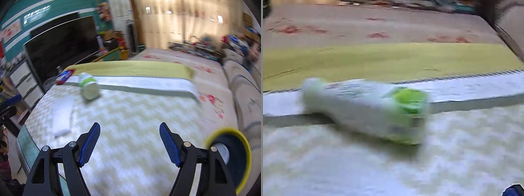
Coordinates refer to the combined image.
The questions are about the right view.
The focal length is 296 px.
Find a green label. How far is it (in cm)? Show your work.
Pixel: (410, 100)
Endpoints: (390, 95), (424, 105)
Size in pixels = sqrt((424 - 390)^2 + (105 - 95)^2) = 35 px
True size: about 3.9 cm
Depth = focal length * true size / size in pixels = 296 * 3.9 / 35 = 33.0 cm
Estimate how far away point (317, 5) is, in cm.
246.9
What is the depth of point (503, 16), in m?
1.998
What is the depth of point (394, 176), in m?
0.297
